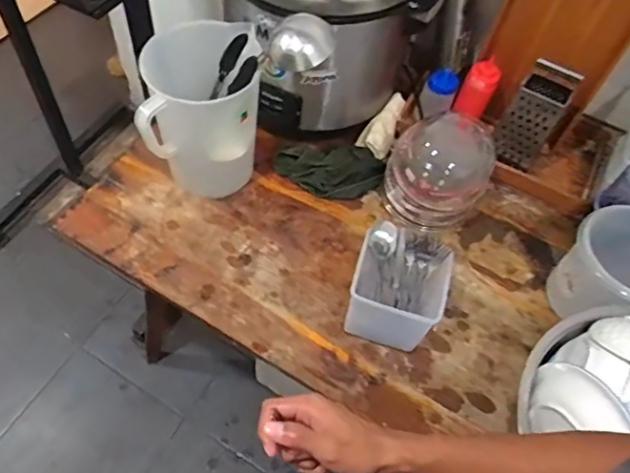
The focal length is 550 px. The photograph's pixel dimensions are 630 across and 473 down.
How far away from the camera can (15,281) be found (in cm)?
166.0

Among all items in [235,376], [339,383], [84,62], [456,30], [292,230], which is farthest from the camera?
[84,62]

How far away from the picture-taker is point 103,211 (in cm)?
100.5

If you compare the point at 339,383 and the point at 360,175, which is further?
the point at 360,175

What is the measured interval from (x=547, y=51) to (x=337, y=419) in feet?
3.25

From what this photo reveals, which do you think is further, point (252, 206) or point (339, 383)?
point (252, 206)

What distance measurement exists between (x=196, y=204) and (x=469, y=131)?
503 mm

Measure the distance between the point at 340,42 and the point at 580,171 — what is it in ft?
1.93

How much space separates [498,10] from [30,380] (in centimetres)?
151.4

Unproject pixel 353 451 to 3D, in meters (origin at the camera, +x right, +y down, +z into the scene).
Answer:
(0.036, 0.205, 0.530)

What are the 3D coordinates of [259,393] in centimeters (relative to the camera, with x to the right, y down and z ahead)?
(-15.8, 44.4, 155.2)

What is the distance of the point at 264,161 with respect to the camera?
3.581ft

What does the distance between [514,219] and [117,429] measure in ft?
3.87

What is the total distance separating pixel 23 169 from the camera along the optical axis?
1769mm

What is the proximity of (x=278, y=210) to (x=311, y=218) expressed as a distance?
0.08 m

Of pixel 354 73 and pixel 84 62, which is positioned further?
pixel 84 62

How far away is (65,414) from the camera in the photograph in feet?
4.87

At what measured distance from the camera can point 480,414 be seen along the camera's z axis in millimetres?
890

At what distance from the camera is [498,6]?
1096mm

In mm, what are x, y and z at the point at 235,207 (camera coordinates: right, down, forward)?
(-153, -56, 1056)

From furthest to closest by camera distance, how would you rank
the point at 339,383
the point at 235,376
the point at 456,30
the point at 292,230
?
the point at 235,376
the point at 456,30
the point at 292,230
the point at 339,383

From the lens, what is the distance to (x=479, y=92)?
1116mm

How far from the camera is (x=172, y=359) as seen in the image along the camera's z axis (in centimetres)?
161.4
